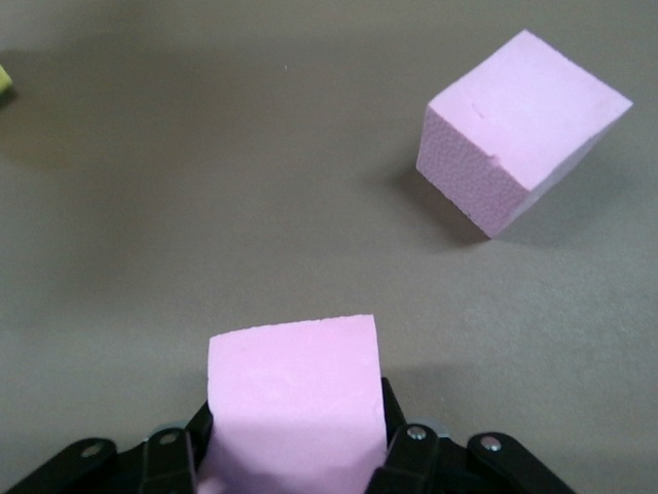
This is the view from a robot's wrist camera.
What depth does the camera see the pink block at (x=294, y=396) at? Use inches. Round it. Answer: 5 inches.
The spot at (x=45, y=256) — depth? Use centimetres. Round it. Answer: 24 centimetres.
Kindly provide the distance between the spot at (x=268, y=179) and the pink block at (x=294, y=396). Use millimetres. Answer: 149 millimetres.
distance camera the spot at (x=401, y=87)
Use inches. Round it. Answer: 10 inches.
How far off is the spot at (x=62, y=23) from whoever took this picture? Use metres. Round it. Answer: 0.30 metres.
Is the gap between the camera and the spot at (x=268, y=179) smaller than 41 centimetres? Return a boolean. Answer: True
